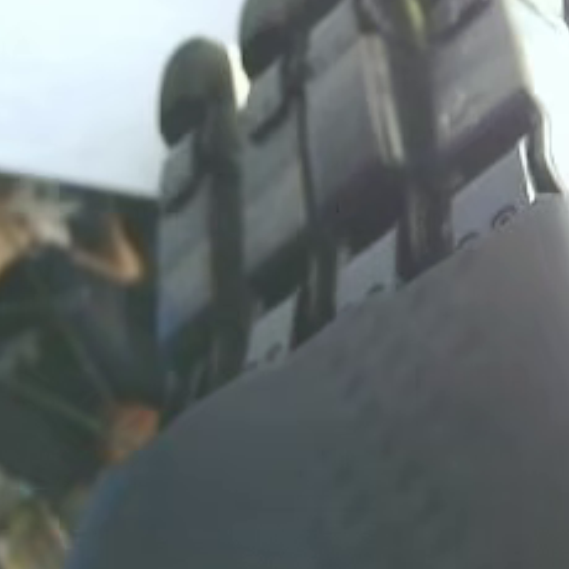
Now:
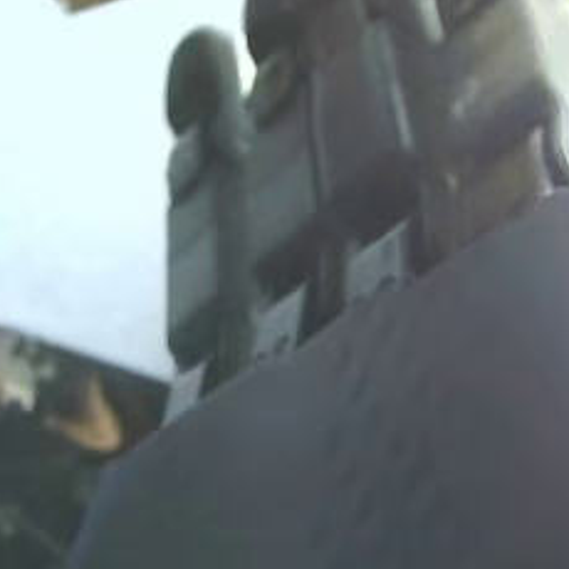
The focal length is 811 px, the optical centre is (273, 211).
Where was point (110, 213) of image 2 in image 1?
[18, 27]
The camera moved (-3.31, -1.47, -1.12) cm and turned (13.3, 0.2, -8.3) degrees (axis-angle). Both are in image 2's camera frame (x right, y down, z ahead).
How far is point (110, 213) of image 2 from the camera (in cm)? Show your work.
Same point in image 1: (18, 27)
Lens distortion: small
Without the rotation = (18, 27) rotated by (-13.3, -0.2, 8.3) degrees = (38, 184)
Disparity in x = 38 - 110 = -72 px
Pixels from centre = 38 - 273 = -235 px
Depth = (focal length * move right - pixels from centre * move ahead) / disparity = (811 * (-3.31) - (-235) * (-1.12)) / (-72) = (-2684.41 - 263.2) / (-72) = -2947.61 / (-72) = 40.9 cm
